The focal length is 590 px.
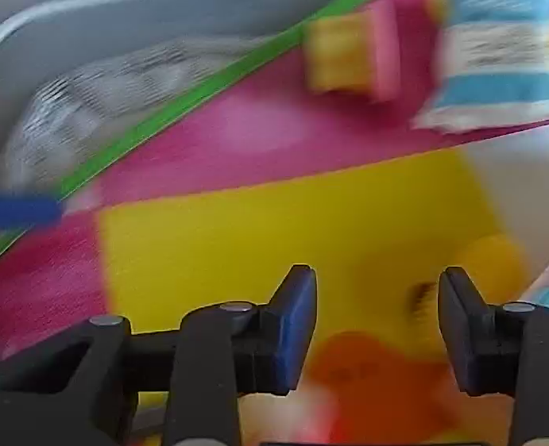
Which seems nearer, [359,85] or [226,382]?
[226,382]

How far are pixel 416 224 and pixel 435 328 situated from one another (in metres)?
0.054

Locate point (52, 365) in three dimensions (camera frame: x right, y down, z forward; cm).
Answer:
(-3.3, 2.2, 8.3)

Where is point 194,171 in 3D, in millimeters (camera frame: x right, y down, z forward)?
(-40, -25, 289)

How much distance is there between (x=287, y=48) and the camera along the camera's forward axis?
1.090 ft

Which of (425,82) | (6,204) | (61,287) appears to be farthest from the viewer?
(425,82)

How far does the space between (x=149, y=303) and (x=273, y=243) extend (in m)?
0.063

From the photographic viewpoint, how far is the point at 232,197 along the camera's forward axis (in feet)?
0.929

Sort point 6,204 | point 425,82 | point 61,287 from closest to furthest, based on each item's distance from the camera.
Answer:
point 6,204 → point 61,287 → point 425,82

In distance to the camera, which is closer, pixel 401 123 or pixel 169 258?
pixel 169 258

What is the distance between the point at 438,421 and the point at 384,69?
0.168 m

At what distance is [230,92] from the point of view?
0.315 meters

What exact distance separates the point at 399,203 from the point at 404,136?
0.042 meters

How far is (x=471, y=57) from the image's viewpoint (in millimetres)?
289

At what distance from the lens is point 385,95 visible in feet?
0.963

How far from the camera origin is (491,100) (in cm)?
28.5

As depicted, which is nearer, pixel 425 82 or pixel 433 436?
pixel 433 436

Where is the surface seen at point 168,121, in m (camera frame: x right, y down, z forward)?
(-0.056, -0.052, 0.303)

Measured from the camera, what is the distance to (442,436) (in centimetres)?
22.8

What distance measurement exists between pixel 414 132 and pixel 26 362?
0.854ft

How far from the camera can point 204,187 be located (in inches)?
11.22

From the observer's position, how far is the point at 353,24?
28.9 cm

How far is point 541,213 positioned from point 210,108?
0.181m
